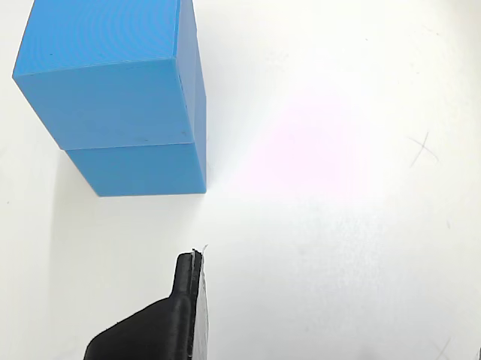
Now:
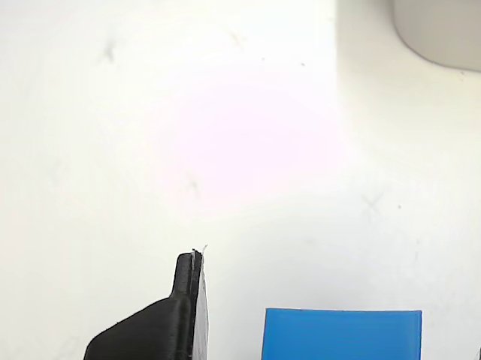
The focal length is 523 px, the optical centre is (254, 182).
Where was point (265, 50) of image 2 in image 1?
out of view
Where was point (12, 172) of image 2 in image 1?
out of view
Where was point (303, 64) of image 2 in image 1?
out of view
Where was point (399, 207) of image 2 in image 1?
out of view
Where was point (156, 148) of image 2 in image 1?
out of view
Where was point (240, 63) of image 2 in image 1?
out of view
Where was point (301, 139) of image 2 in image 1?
out of view
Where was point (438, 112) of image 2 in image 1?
out of view
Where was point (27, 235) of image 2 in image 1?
out of view
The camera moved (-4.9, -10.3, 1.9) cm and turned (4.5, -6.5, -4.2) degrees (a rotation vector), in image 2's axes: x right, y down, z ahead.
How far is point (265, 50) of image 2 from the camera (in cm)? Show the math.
In image 1: out of view, so can't triangulate
Estimated depth ≈ 31.2 cm
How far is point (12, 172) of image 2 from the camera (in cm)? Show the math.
In image 1: out of view, so can't triangulate
Estimated depth ≈ 28.8 cm
